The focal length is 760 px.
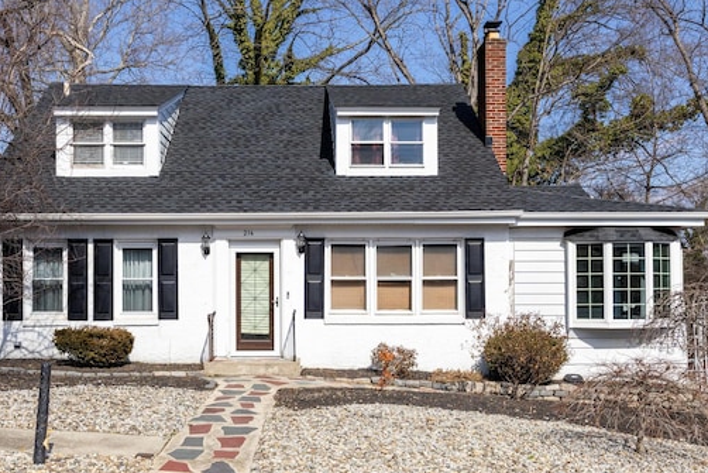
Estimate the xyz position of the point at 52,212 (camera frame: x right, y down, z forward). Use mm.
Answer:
(-5560, -443, 13986)

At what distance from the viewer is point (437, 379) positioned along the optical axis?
13.8 metres

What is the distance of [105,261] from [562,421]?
876 cm

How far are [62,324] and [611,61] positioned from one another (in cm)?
2158

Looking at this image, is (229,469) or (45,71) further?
(45,71)

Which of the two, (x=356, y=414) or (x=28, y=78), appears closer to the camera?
(x=356, y=414)

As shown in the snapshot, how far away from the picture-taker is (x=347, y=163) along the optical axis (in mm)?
16219

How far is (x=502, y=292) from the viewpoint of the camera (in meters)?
14.9

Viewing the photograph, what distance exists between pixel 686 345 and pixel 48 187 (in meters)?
11.9

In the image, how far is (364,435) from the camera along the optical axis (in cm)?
910

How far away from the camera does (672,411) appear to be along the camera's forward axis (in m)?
8.56

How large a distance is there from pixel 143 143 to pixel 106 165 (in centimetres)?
89

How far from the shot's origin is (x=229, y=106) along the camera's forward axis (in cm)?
1880

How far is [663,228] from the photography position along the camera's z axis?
49.3 ft

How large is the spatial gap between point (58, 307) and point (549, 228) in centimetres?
972

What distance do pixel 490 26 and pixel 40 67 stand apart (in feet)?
36.5

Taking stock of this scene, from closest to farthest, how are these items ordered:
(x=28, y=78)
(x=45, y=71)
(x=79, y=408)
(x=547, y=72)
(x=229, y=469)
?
1. (x=229, y=469)
2. (x=79, y=408)
3. (x=28, y=78)
4. (x=45, y=71)
5. (x=547, y=72)

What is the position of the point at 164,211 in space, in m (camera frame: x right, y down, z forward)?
(-3.60, -0.48, 14.43)

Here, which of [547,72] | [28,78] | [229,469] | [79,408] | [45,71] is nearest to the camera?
[229,469]

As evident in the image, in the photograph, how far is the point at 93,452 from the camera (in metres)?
8.01

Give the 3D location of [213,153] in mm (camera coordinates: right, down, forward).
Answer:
(-3098, -1835, 16838)

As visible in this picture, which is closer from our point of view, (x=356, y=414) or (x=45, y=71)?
(x=356, y=414)

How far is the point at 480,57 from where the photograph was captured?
1842cm
